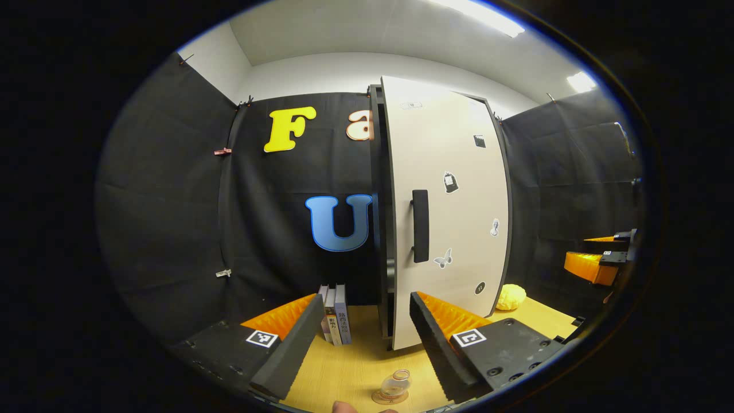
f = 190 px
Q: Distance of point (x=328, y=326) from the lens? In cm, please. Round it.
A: Approximately 49cm.
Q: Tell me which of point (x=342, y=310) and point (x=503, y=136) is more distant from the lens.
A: Point (x=503, y=136).
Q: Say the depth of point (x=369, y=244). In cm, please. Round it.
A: Approximately 86cm.
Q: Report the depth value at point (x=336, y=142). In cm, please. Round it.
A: Approximately 88cm.
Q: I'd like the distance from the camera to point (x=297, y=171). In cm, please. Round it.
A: Approximately 84cm.
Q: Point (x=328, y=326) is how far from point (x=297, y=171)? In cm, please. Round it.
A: Approximately 77cm.
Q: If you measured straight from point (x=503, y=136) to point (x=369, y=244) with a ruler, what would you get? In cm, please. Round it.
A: Approximately 129cm.
